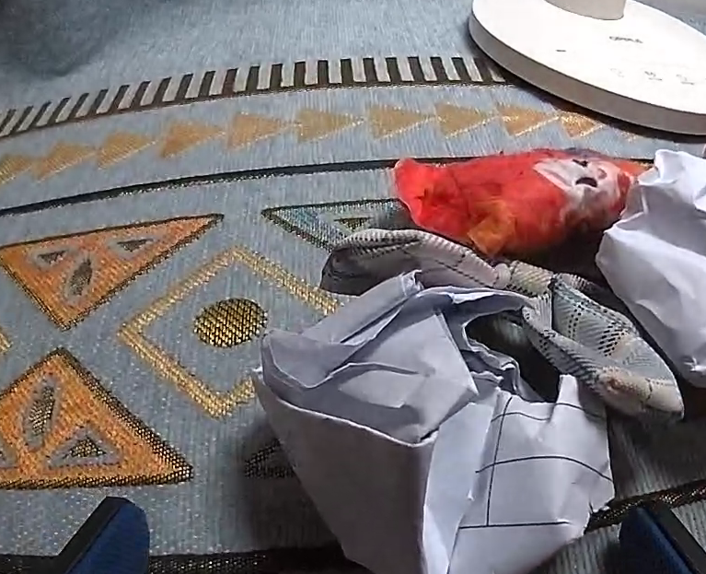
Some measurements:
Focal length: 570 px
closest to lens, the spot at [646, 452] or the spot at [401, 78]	the spot at [646, 452]
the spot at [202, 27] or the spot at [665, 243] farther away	the spot at [202, 27]
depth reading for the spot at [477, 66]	246 mm
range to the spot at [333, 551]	107 mm
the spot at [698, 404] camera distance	128 mm
